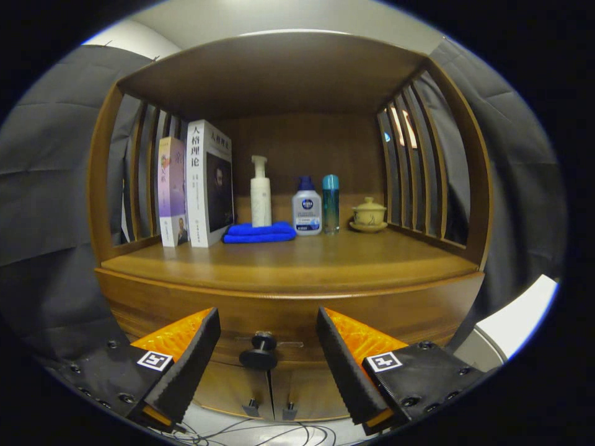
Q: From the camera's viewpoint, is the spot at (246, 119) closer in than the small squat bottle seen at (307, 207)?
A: no
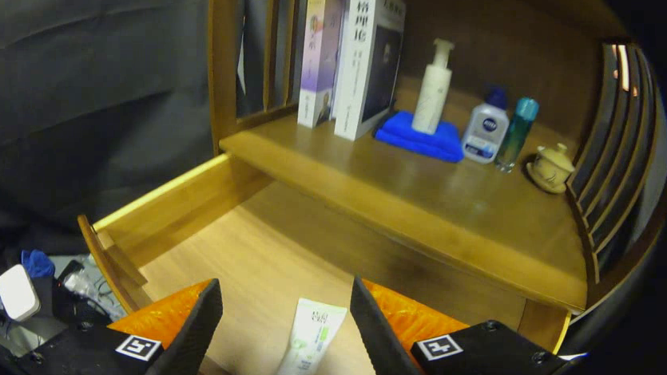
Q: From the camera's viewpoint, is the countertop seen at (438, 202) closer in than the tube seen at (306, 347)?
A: no
